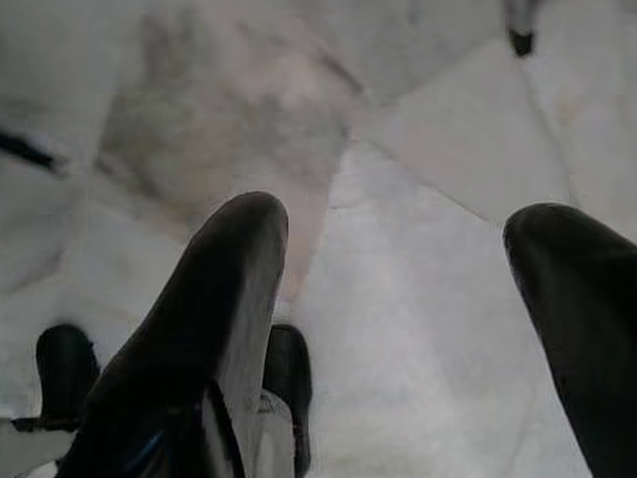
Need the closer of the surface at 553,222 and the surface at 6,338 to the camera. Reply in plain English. Looks like the surface at 553,222.
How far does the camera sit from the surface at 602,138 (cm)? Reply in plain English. Estimated at 60.6 cm.
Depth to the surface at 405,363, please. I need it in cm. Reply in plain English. Estimated at 62.3 cm.
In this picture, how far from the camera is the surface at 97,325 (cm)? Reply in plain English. Roughly 64.3 cm from the viewpoint.
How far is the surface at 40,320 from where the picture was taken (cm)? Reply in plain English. Close to 64.7 cm.
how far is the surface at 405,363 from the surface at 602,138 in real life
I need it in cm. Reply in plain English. Somewhere around 36.6 cm.
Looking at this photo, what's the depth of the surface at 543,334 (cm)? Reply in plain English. 8.9 cm from the camera.
